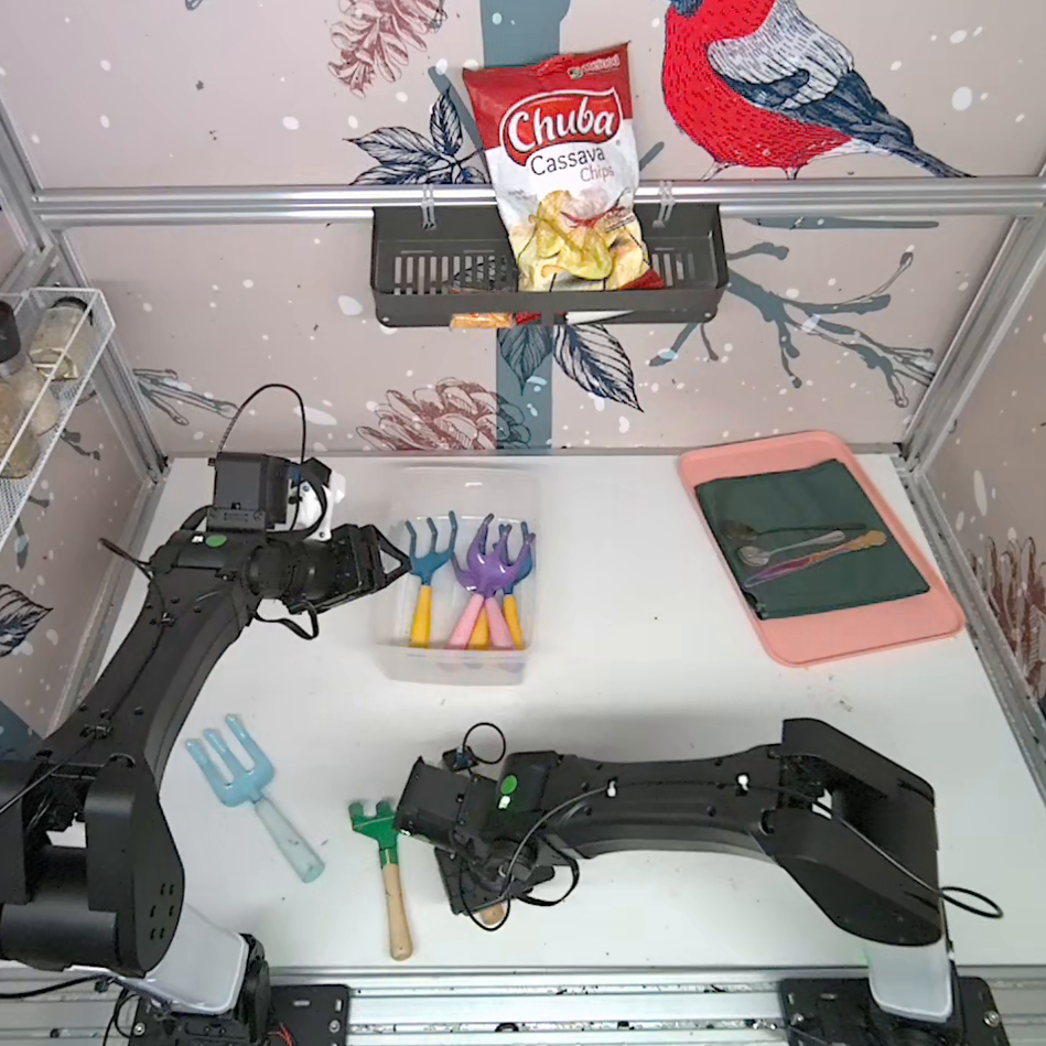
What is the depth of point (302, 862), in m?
0.838
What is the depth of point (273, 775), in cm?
91.1
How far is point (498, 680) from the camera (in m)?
0.974
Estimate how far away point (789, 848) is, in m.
0.457
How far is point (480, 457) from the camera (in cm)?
126.5
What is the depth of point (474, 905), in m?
0.727
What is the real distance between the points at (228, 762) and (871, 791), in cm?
69.9
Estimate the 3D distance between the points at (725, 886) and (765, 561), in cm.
43.3
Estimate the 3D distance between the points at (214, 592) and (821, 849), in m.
0.428
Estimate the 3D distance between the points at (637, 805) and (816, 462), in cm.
82.1
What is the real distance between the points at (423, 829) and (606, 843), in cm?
17.3
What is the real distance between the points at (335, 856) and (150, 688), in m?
0.436
